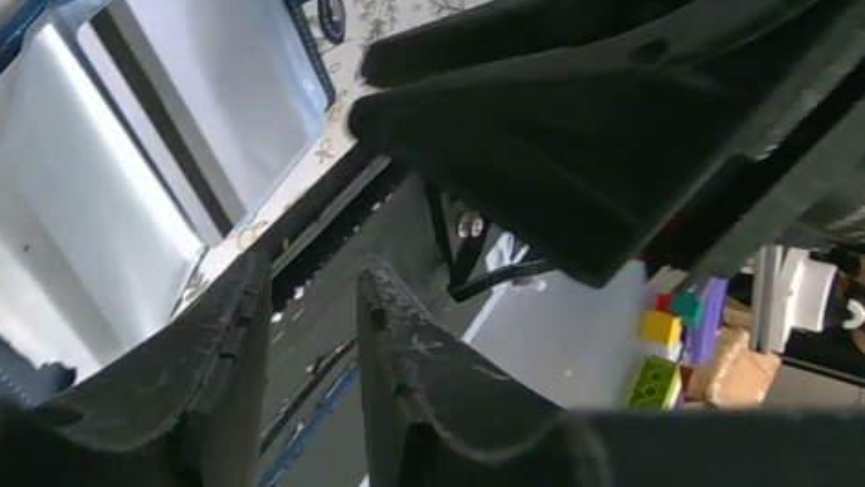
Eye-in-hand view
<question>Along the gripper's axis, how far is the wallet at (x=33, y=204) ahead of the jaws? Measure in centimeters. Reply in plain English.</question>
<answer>Counting only the direction the gripper points, the wallet at (x=33, y=204) is ahead of the jaw tips by 3.8 cm.</answer>
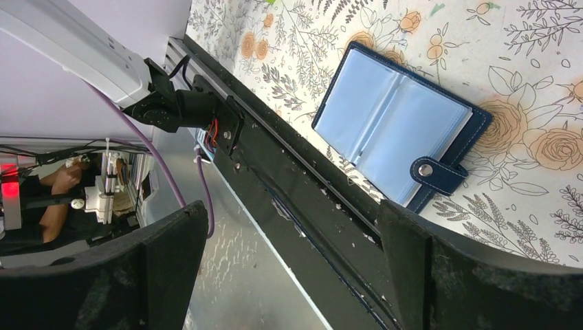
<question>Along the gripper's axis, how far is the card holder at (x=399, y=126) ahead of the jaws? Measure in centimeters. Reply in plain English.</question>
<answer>Counting only the direction the gripper points, the card holder at (x=399, y=126) is ahead of the jaw tips by 11.1 cm.</answer>
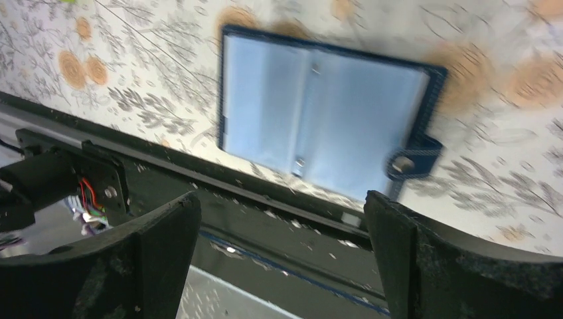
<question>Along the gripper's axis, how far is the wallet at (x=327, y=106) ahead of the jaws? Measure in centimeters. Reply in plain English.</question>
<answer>Counting only the direction the gripper points, the wallet at (x=327, y=106) is ahead of the jaw tips by 7.2 cm.</answer>
